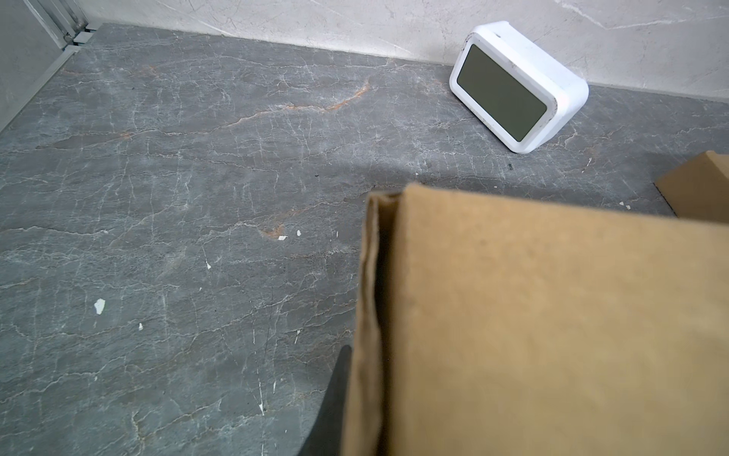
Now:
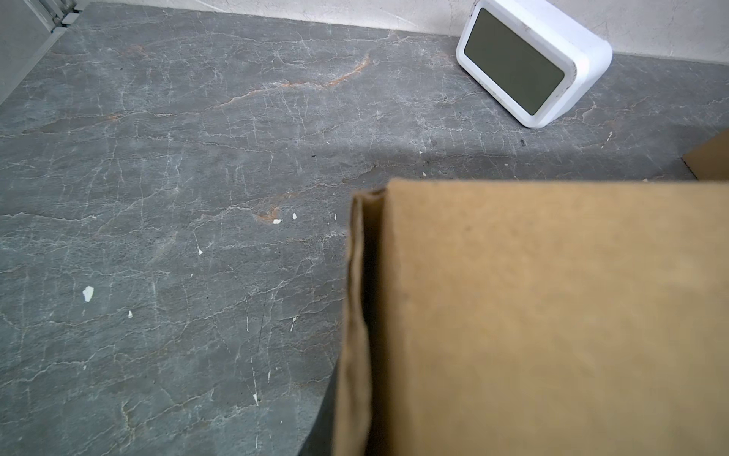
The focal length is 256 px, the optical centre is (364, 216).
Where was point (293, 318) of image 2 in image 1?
[297, 331]
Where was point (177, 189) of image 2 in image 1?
[186, 206]
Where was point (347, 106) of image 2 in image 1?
[349, 129]
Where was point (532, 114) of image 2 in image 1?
[519, 141]
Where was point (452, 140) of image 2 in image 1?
[445, 163]
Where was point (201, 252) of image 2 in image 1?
[209, 266]
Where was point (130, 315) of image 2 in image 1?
[140, 327]
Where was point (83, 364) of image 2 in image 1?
[94, 375]
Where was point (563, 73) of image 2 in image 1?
[545, 106]
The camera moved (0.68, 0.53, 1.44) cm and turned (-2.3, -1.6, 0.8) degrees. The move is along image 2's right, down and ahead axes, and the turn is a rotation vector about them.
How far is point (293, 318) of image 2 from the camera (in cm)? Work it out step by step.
Same point in image 1: (297, 331)
Lens distortion: small
With the camera's turn undone = (297, 331) rotated by (2.3, 1.6, -0.8) degrees = (307, 319)
Disparity in x = 307 - 293 = 14 px
Pixels from centre = 307 - 364 = -57 px
Depth = (focal length * move right - pixels from centre * move ahead) / disparity = (256 * 0.68 - (-57) * 1.44) / 14 = (174.08 - (-82.08)) / 14 = 256.16 / 14 = 18.3 cm
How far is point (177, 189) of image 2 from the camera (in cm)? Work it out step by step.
Same point in image 1: (186, 206)
Lens distortion: small
With the camera's turn undone = (186, 206) rotated by (2.3, 1.6, -0.8) degrees = (196, 198)
Disparity in x = 196 - 177 = 19 px
Pixels from centre = 196 - 364 = -168 px
Depth = (focal length * move right - pixels from centre * move ahead) / disparity = (256 * 0.68 - (-168) * 1.44) / 19 = (174.08 - (-241.92)) / 19 = 416 / 19 = 21.9 cm
